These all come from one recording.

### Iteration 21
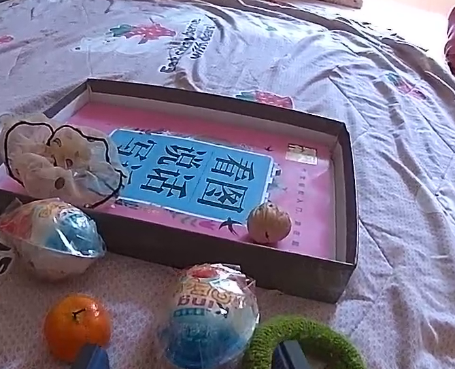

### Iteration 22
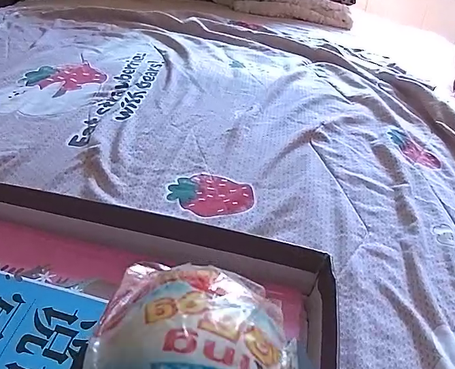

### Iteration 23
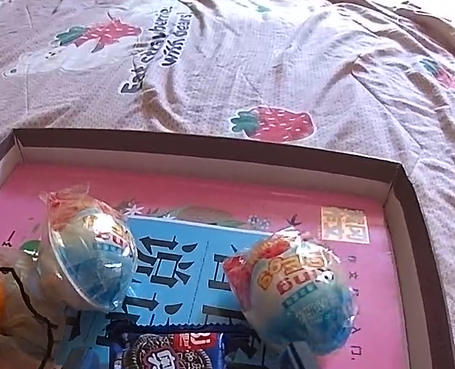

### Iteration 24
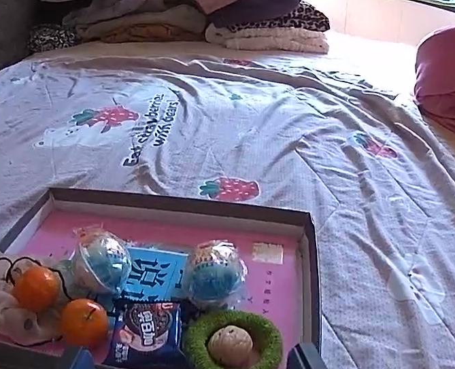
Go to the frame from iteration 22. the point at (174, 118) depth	0.45 m
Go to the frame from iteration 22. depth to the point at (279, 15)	1.03 m
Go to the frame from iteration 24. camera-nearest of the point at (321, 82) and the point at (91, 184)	the point at (91, 184)
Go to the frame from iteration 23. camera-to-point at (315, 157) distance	0.29 m
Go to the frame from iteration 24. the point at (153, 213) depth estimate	0.46 m
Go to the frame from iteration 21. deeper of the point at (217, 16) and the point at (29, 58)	the point at (217, 16)
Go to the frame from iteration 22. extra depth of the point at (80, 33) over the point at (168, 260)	0.39 m
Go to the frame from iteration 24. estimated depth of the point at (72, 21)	1.29 m
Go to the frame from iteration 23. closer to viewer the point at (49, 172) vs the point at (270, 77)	the point at (49, 172)
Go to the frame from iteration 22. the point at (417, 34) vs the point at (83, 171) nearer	the point at (83, 171)
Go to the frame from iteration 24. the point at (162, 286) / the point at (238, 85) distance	0.57 m
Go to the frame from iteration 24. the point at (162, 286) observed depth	0.37 m
